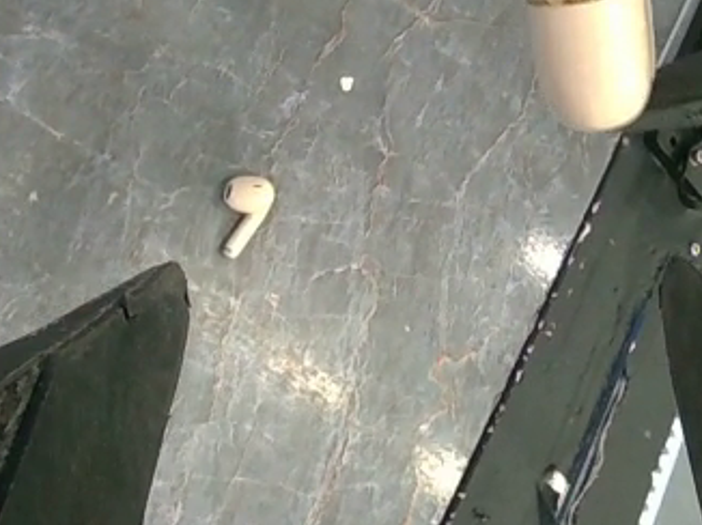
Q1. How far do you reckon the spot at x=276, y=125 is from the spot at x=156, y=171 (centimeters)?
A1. about 5.4 cm

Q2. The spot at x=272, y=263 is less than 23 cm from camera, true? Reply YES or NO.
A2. NO

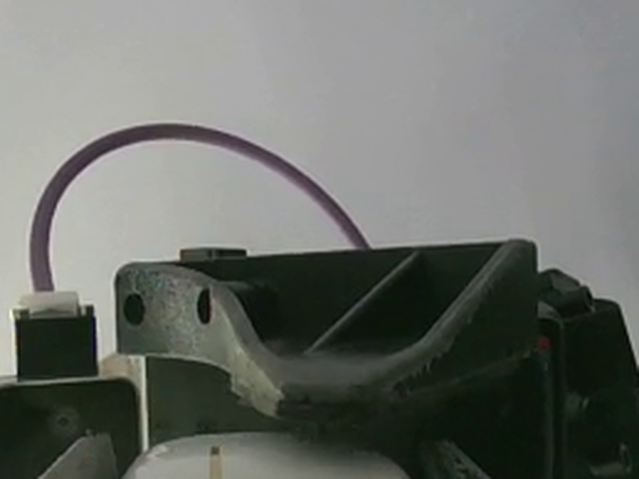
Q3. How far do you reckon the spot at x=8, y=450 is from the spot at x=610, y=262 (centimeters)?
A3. about 58.4 cm

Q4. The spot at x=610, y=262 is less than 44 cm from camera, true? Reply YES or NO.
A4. NO

